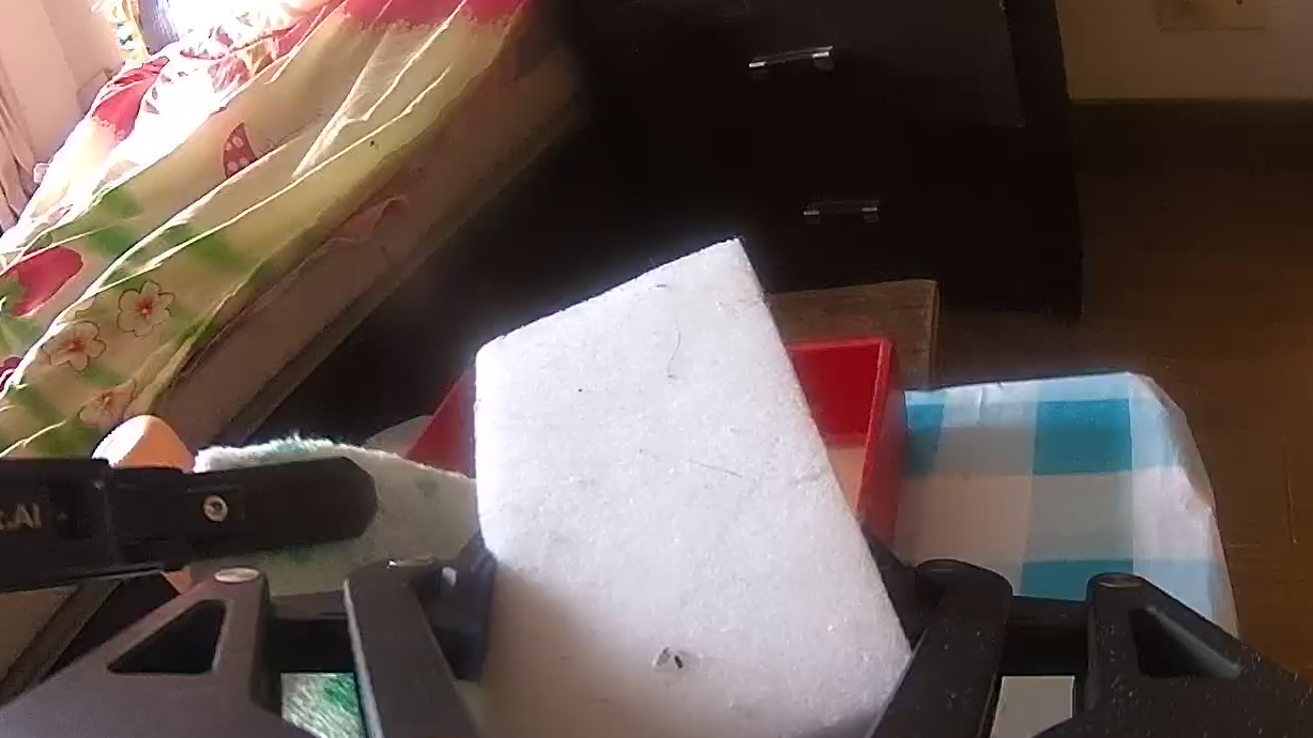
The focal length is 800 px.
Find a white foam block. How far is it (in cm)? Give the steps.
Location: (667, 507)
Edges: (494, 616), (835, 476)
Apparent span = sqrt((835 - 494)^2 + (616 - 476)^2) = 369 px
Real span ≈ 4.9 cm
Depth = focal length * real span / apparent span = 800 * 4.9 / 369 = 10.6 cm
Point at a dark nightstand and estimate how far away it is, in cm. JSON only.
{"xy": [881, 79], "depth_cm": 75.4}
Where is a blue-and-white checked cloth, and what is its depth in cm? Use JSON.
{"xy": [1052, 464], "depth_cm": 38.2}
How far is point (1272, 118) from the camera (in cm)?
87.8
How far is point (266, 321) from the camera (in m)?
0.585
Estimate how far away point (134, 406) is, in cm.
47.1
